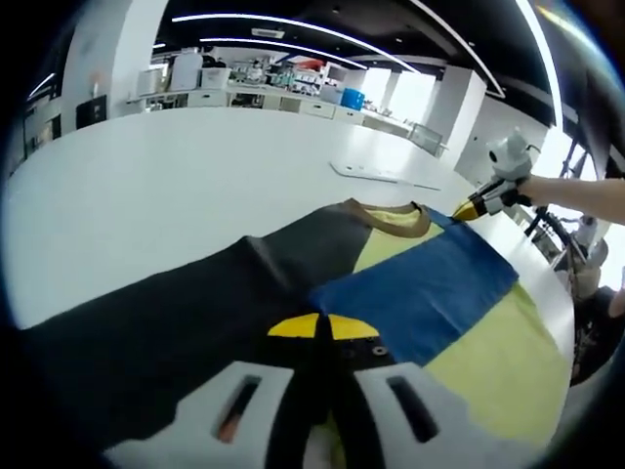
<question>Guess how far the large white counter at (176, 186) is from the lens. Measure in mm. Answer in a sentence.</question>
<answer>Its depth is about 198 millimetres.</answer>
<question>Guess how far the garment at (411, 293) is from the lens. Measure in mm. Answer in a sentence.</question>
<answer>Its depth is about 156 millimetres.</answer>
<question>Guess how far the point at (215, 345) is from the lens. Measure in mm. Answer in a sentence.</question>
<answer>Its depth is about 91 millimetres.</answer>
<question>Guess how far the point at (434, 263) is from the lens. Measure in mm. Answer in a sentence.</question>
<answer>Its depth is about 197 millimetres.</answer>
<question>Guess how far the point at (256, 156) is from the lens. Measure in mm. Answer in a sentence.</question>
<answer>Its depth is about 305 millimetres.</answer>
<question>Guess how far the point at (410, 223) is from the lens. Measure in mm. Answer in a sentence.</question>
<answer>Its depth is about 249 millimetres.</answer>
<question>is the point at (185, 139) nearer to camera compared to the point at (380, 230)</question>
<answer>no</answer>
